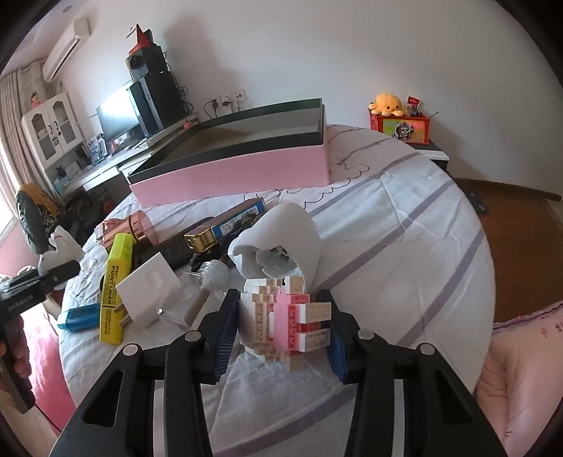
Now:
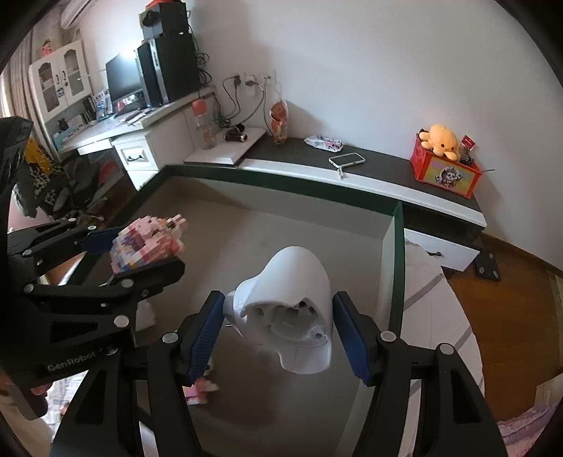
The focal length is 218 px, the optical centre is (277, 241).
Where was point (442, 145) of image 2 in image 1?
[387, 107]
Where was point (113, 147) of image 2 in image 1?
[120, 172]
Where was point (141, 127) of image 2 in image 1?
[146, 147]
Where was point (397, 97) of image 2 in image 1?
[344, 84]
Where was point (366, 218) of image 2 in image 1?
[309, 114]
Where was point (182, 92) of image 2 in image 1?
[173, 120]
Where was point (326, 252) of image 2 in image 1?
[293, 132]
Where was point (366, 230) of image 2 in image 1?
[312, 121]
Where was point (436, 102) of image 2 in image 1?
[375, 78]
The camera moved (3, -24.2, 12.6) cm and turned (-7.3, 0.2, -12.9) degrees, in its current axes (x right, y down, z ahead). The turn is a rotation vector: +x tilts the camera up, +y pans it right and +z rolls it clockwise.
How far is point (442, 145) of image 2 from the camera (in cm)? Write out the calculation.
In image 1: (387, 107)
Lens distortion: too large to triangulate
Depth by eye ~ 63.6 cm
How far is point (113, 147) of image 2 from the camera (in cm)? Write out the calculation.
In image 1: (120, 172)
Lens distortion: too large to triangulate
Depth by eye ~ 78.6 cm
